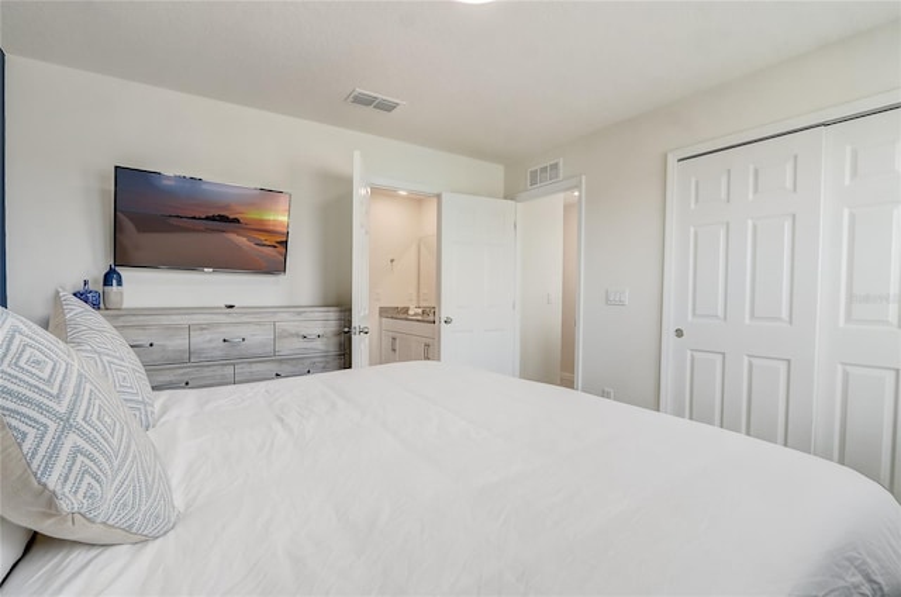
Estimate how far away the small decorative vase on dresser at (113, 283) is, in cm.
253.1
